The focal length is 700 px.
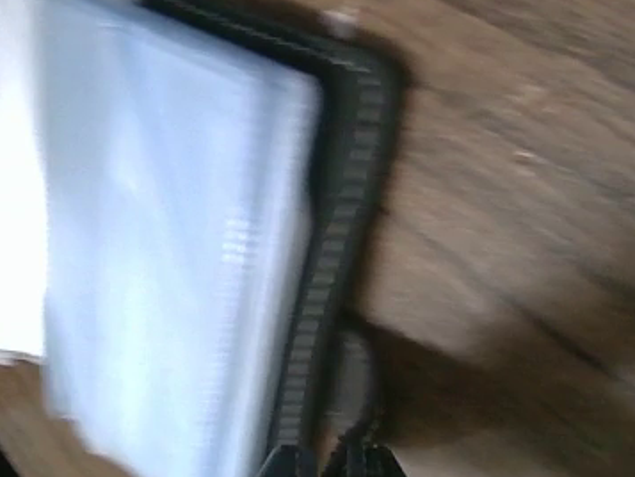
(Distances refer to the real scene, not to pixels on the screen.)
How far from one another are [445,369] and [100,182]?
70 mm

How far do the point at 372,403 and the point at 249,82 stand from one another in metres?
0.055

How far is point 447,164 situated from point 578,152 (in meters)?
0.019

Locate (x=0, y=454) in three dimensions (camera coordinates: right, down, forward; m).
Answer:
(-0.126, 0.086, 0.275)

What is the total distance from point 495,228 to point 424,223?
1.1 centimetres

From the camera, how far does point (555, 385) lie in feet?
0.307

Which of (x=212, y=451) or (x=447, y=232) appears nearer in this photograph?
(x=447, y=232)

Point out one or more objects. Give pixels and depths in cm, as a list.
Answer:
- card holder [351,166]: 10.3 cm

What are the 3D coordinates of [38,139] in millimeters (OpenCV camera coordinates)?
(-58, -20, 143)

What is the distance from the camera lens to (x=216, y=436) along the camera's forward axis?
5.10 inches

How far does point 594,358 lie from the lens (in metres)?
0.089

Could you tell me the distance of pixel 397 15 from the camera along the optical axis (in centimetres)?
9.6

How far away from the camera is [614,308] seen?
85mm

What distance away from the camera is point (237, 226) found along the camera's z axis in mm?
111

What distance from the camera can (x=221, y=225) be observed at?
11.2 centimetres

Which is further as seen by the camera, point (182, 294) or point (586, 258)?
point (182, 294)

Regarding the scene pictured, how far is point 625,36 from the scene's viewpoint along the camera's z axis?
3.02 inches
